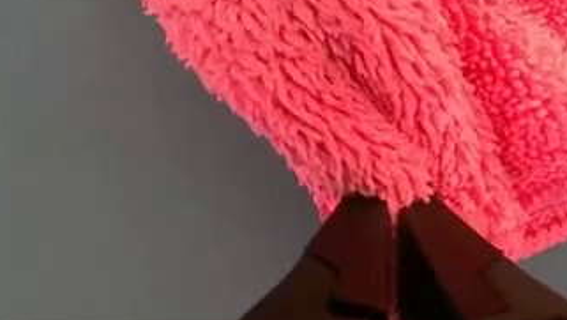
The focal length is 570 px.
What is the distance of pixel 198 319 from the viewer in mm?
119

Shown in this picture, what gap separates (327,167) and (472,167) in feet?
0.088

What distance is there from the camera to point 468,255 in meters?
0.073

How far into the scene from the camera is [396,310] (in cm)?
8.9

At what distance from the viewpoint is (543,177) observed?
10.5 centimetres

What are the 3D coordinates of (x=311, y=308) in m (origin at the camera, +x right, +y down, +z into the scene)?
(0.003, 0.016, 0.062)

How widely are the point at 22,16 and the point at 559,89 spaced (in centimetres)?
11.1

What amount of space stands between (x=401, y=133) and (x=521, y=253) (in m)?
0.034

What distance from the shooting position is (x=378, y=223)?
8.5 cm

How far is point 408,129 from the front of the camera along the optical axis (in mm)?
100

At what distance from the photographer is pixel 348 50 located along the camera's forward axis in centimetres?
10.0

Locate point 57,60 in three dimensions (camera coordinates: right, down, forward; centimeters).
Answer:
(-4.8, -2.1, 12.3)

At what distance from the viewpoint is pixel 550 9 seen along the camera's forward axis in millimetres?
104

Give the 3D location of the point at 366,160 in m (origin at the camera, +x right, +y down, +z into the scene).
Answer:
(0.014, 0.000, 0.098)

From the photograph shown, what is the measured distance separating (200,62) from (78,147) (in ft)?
0.121

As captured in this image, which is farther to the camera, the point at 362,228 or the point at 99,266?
the point at 99,266

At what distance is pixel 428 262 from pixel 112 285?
7.3 cm

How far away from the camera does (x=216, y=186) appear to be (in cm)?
11.9

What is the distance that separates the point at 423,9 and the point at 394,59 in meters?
0.011
